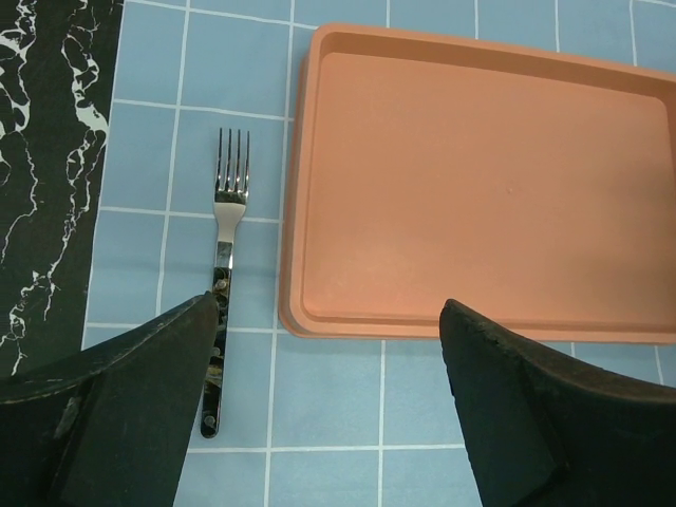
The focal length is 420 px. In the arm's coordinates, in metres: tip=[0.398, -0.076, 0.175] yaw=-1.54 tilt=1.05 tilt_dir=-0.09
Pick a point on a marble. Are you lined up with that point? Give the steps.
Marble: at (57, 44)
Where the gripper would land, going straight down: (292, 316)
Error right in the picture ≈ -0.173 m
Error up in the picture ≈ 0.197 m
Picture right, in the arm's axes = (cos(yaw), sin(yaw)) = (cos(-1.54), sin(-1.54)) = (0.031, -1.000)
Picture up, in the arm's axes = (-sin(yaw), cos(yaw)) = (1.000, 0.031)
Move = error right * picture right + error up * picture up = -0.173 * (0.031, -1.000) + 0.197 * (1.000, 0.031) = (0.192, 0.179) m
Target = tip + move = (0.398, -0.076) + (0.192, 0.179) = (0.590, 0.103) m
Distance to move = sqrt(0.192^2 + 0.179^2) = 0.262 m
Lined up (within 0.02 m)? 0.262 >= 0.02, so no
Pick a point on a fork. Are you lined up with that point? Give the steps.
Fork: at (230, 194)
Where the gripper would land, going straight down: (292, 316)
Error right in the picture ≈ -0.043 m
Error up in the picture ≈ 0.089 m
Picture right, in the arm's axes = (cos(yaw), sin(yaw)) = (cos(-1.54), sin(-1.54)) = (0.031, -1.000)
Picture up, in the arm's axes = (-sin(yaw), cos(yaw)) = (1.000, 0.031)
Move = error right * picture right + error up * picture up = -0.043 * (0.031, -1.000) + 0.089 * (1.000, 0.031) = (0.088, 0.046) m
Target = tip + move = (0.398, -0.076) + (0.088, 0.046) = (0.486, -0.030) m
Distance to move = sqrt(0.088^2 + 0.046^2) = 0.099 m
Lined up (within 0.02 m)? 0.099 >= 0.02, so no
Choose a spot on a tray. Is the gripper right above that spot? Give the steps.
Tray: at (484, 174)
Where the gripper would land, going straight down: (292, 316)
Error right in the picture ≈ 0.153 m
Error up in the picture ≈ 0.113 m
Picture right, in the arm's axes = (cos(yaw), sin(yaw)) = (cos(-1.54), sin(-1.54)) = (0.031, -1.000)
Picture up, in the arm's axes = (-sin(yaw), cos(yaw)) = (1.000, 0.031)
Move = error right * picture right + error up * picture up = 0.153 * (0.031, -1.000) + 0.113 * (1.000, 0.031) = (0.118, -0.149) m
Target = tip + move = (0.398, -0.076) + (0.118, -0.149) = (0.516, -0.225) m
Distance to move = sqrt(0.118^2 + (-0.149)^2) = 0.190 m
Lined up (within 0.02 m)? 0.190 >= 0.02, so no
